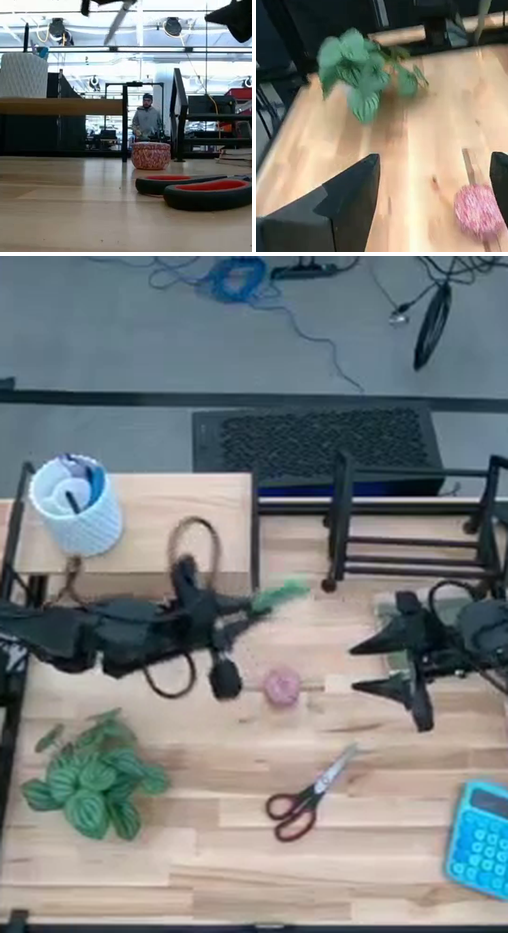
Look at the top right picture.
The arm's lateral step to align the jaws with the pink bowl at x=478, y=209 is 7 cm to the right.
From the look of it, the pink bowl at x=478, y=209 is 30 cm from the camera.
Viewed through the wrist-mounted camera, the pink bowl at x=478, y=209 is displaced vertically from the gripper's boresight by 15 cm down.
